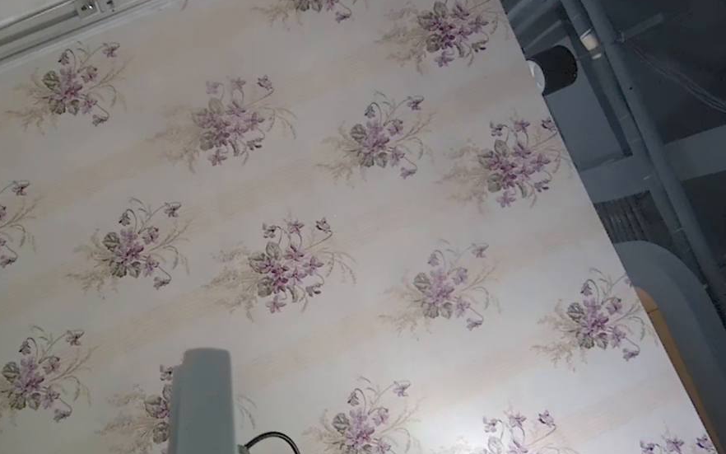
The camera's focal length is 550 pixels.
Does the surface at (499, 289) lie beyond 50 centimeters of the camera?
yes
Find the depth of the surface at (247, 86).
The depth is 78.9 centimeters.
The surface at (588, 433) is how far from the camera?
87.3 centimeters.
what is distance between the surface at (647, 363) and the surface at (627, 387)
Best guess: 4.3 centimeters.
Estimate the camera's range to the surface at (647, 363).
Its depth is about 90.9 centimeters.
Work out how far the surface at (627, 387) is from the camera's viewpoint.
About 89.7 centimeters from the camera.
